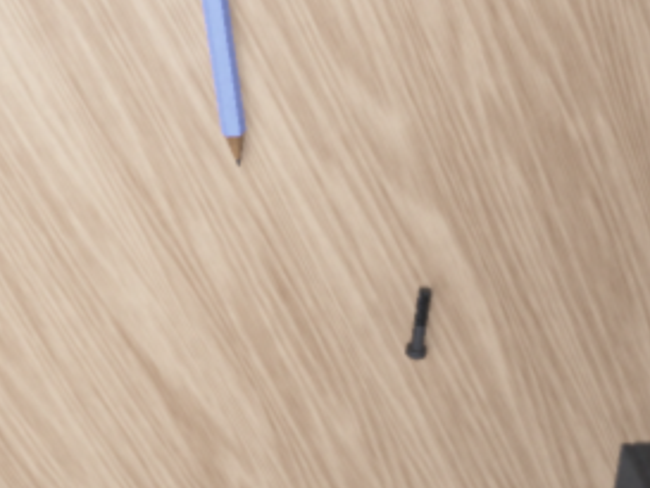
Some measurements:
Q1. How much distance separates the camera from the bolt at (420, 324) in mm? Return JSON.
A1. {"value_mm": 417}

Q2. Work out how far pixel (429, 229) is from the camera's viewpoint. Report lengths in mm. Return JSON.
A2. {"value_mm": 405}

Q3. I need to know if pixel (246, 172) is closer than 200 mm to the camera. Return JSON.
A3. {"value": false}

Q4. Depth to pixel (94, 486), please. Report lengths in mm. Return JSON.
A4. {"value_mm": 452}

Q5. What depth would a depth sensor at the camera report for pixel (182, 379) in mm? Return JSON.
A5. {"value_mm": 430}

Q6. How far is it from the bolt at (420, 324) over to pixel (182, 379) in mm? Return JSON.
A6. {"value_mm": 106}

